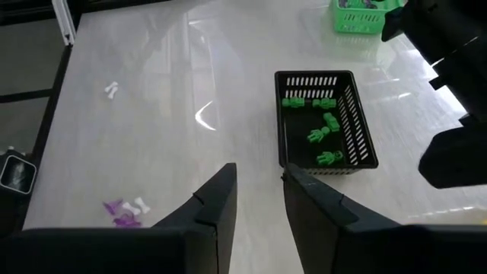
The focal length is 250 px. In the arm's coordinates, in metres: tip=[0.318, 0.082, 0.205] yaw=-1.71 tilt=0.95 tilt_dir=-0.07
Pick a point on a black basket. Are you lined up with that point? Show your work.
Black basket: at (308, 84)
Going straight down, the gripper lands at: (268, 252)
Offset right in the image ≈ 0.073 m
Offset up in the image ≈ 0.226 m
Image right, in the arm's axes = (cos(yaw), sin(yaw)) = (cos(-1.71), sin(-1.71)) = (-0.139, -0.990)
Image up, in the arm's axes = (-sin(yaw), cos(yaw)) = (0.990, -0.139)
Move = offset right * image right + offset up * image up = 0.073 * (-0.139, -0.990) + 0.226 * (0.990, -0.139) = (0.214, -0.104) m
Target = tip + move = (0.318, 0.082) + (0.214, -0.104) = (0.532, -0.022) m
Distance to move = sqrt(0.214^2 + (-0.104)^2) = 0.238 m
Lined up (within 0.02 m)? 0.238 >= 0.02, so no
